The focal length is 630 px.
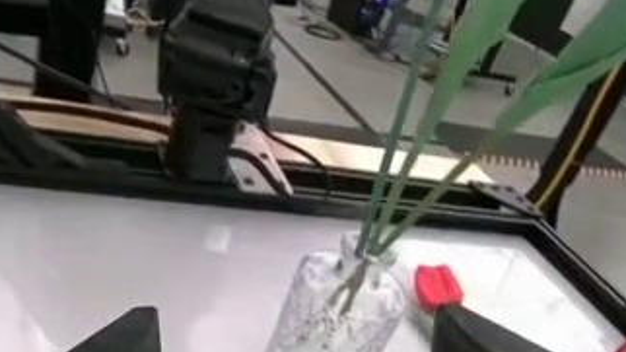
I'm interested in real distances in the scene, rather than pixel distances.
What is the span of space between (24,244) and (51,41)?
408 millimetres

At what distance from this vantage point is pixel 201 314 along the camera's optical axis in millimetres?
416

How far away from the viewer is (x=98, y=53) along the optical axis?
2.575ft

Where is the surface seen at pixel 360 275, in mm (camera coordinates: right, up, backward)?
(25, -53, -337)

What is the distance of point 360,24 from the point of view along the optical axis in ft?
16.46

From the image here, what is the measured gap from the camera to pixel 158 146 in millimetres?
554

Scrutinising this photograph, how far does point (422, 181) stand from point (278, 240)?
0.23m

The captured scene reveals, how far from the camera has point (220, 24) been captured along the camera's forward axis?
0.50 meters

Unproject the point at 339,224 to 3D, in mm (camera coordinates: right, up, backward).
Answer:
(23, -46, -591)

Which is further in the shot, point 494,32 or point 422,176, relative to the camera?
point 422,176

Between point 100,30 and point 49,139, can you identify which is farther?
point 100,30

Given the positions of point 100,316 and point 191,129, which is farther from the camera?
point 191,129

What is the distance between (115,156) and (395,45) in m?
4.52

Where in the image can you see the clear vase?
[345, 333]

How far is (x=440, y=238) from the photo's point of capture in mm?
629

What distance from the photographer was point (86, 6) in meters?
0.75

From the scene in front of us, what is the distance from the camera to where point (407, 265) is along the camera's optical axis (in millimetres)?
565

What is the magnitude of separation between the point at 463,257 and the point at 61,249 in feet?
1.21
